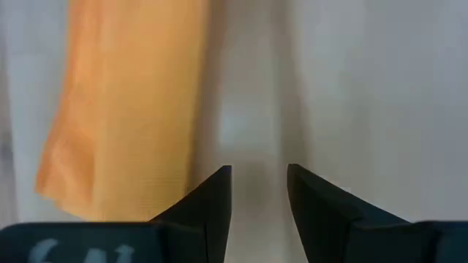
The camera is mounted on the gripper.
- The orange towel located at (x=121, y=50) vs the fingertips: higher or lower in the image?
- Higher
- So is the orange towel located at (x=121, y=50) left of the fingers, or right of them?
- Left
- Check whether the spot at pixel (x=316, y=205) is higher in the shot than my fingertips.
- No
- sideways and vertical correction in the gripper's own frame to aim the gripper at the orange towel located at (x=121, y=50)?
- Left by 7.5 centimetres and up by 5.5 centimetres
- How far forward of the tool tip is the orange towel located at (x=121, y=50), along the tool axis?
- Approx. 4.5 centimetres
